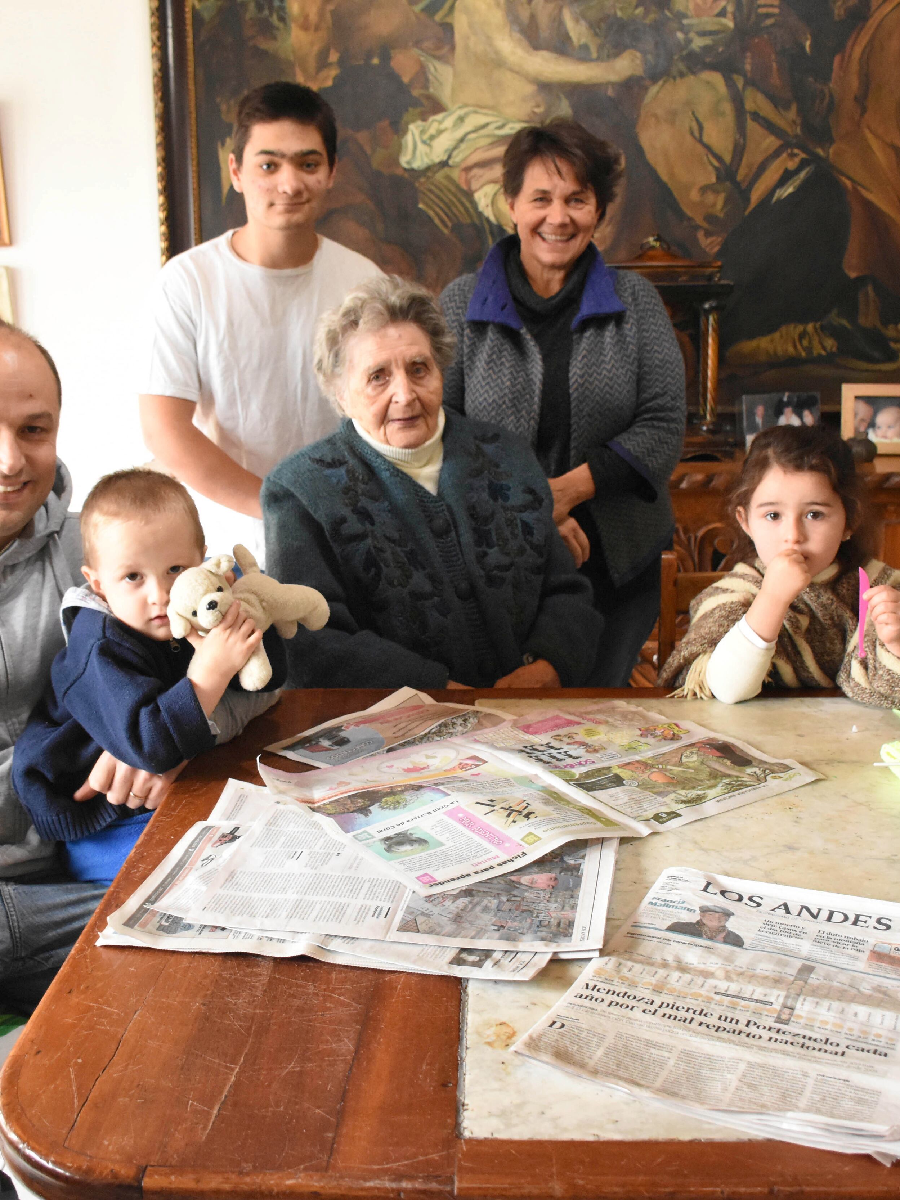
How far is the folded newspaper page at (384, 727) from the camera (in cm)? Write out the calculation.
Opposite edges: (275, 753), (471, 705)
Real span ≈ 28.1 cm
Span in the image = √((471 − 275)² + (753 − 705)²) = 202 px
Focal length ≈ 1180 px
Depth = focal length × real span ÷ span in the image = 1180 × 28.1 ÷ 202 = 164.1 cm
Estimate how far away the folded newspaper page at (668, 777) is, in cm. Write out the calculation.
Opposite edges: (554, 772), (813, 777)
Real span ≈ 31.4 cm
Span in the image = √((813 − 554)² + (777 − 772)²) = 259 px
Depth = focal length × real span ÷ span in the image = 1180 × 31.4 ÷ 259 = 143.1 cm
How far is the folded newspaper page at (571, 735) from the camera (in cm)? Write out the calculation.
Opposite edges: (482, 746), (692, 723)
Real span ≈ 28.5 cm
Span in the image = √((692 − 482)² + (746 − 723)²) = 211 px
Depth = focal length × real span ÷ span in the image = 1180 × 28.5 ÷ 211 = 159.4 cm
